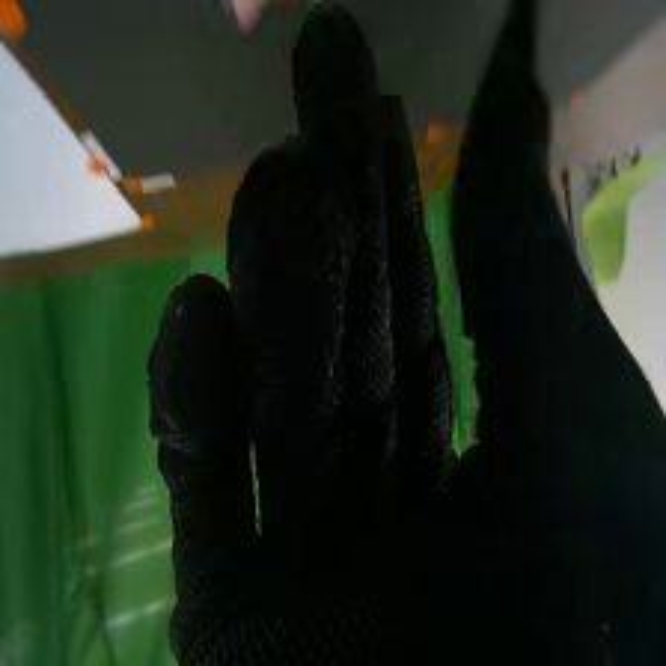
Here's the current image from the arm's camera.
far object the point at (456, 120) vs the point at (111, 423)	The point at (111, 423).
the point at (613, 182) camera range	2.259 m.
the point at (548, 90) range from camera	0.297 m.
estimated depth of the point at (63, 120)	0.195 m.
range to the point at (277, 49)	0.196 m.
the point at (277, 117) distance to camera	0.244 m.
